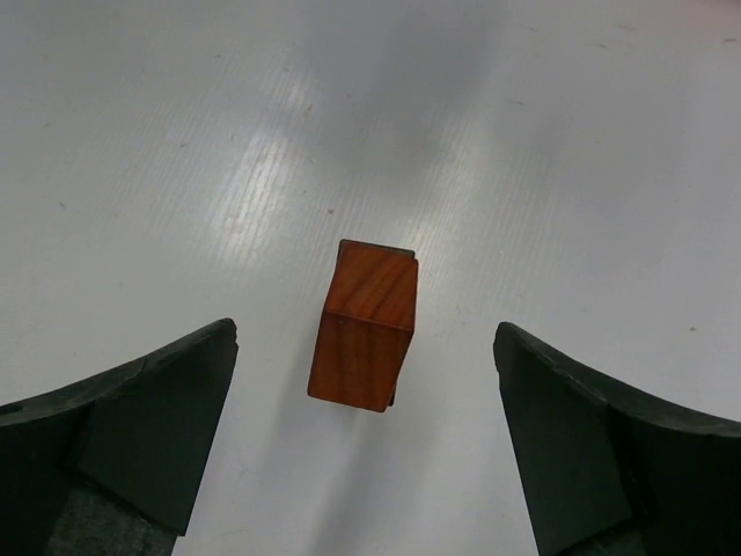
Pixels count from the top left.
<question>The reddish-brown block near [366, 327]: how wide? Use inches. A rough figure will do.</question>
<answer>Roughly 1 inch.</answer>
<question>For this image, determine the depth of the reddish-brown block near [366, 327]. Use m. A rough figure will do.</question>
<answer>0.15 metres.</answer>
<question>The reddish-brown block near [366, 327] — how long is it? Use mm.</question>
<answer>Somewhere around 58 millimetres.</answer>
